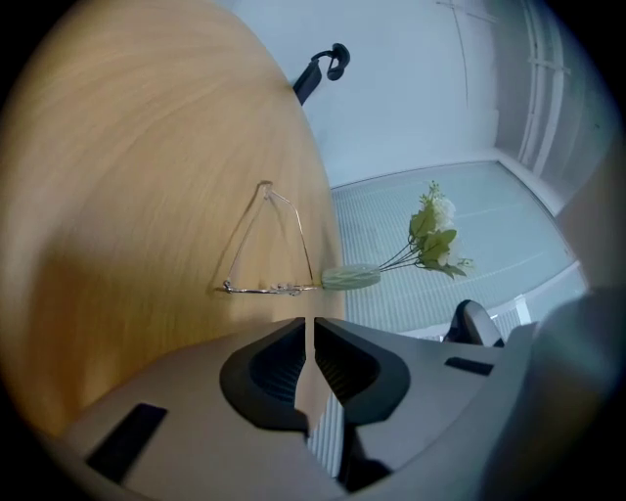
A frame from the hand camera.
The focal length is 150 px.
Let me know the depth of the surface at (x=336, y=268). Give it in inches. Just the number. 12.5
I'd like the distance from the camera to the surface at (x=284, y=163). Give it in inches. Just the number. 9.2
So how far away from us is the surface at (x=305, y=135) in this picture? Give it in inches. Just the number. 17.8
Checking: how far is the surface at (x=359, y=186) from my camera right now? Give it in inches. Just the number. 42.8
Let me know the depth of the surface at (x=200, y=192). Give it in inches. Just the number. 3.4
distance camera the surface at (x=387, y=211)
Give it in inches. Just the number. 33.7
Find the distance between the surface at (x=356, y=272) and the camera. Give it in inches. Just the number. 11.6
